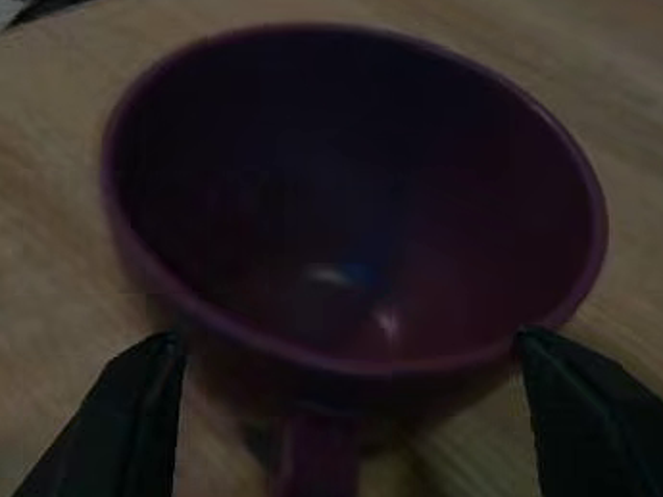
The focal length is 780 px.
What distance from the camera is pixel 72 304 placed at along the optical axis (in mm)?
180

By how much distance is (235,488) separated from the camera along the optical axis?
156 millimetres

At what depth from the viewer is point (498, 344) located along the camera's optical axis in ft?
0.39

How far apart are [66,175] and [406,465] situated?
11.7 cm

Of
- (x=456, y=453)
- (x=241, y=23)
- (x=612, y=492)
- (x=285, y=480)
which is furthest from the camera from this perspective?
(x=241, y=23)

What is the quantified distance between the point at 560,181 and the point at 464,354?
59 mm

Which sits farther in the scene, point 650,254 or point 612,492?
point 650,254

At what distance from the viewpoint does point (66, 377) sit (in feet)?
0.55

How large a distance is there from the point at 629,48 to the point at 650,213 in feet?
0.32

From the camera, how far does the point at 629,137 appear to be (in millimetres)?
271

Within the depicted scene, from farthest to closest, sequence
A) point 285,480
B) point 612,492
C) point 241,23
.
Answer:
point 241,23 > point 285,480 > point 612,492

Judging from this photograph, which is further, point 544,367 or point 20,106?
point 20,106

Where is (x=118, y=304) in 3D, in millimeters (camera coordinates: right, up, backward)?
(-51, -13, -183)

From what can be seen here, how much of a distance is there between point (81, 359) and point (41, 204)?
5.1 cm

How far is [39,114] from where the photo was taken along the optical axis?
22.5 cm

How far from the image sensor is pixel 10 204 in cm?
19.8

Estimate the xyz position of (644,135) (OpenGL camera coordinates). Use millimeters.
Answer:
(105, 38, -272)

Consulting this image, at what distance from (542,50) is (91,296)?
0.654 feet

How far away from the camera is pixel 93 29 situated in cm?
26.1

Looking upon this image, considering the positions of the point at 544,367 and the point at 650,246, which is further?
the point at 650,246

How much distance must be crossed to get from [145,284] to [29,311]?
0.06 m

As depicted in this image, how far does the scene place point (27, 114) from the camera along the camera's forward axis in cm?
22.4

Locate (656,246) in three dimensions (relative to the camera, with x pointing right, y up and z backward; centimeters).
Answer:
(9.4, 0.1, -23.5)
